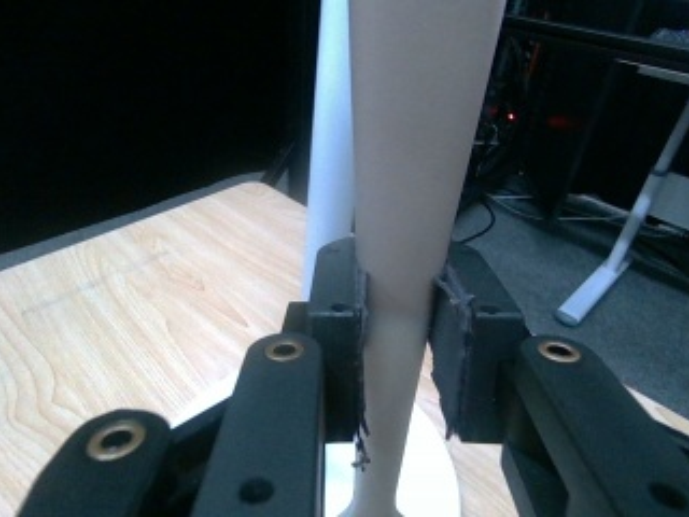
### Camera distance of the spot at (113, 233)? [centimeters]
55.4 cm

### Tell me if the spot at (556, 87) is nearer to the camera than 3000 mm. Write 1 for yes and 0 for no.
1

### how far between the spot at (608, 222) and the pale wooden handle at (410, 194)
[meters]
2.142 m

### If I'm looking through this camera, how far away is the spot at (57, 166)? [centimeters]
119.3 cm

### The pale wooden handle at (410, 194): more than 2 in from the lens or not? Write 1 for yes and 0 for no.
1

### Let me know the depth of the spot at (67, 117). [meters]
1.152 m

